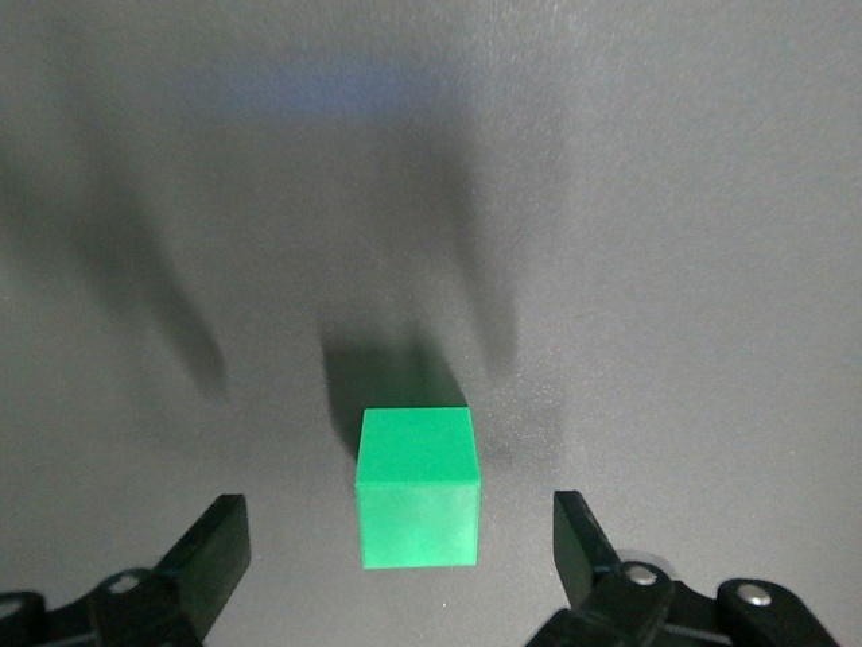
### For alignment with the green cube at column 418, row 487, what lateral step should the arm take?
The lateral move that lines the hand up with the green cube at column 418, row 487 is 0.6 cm right.

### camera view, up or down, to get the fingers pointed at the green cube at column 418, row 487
To be aimed dead at the green cube at column 418, row 487, I should move in my camera view up.

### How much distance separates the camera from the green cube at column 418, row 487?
The camera sees the green cube at column 418, row 487 at a depth of 14.3 cm.

